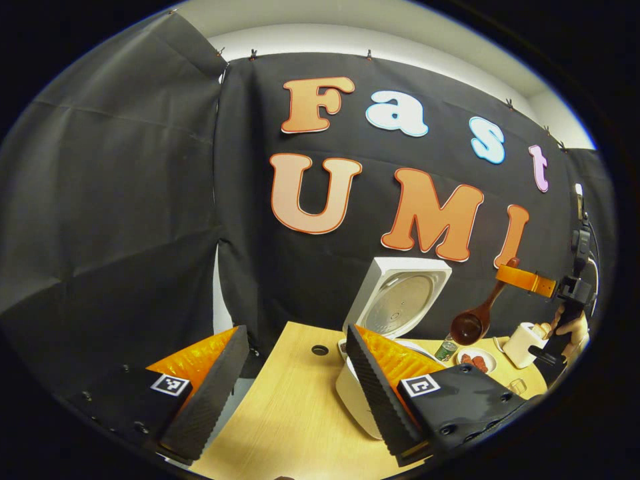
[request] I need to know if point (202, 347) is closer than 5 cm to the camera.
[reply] no
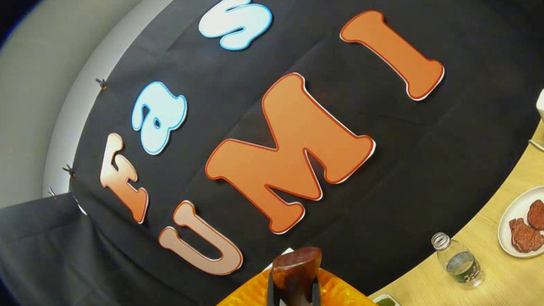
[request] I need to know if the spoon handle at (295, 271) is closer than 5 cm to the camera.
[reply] no
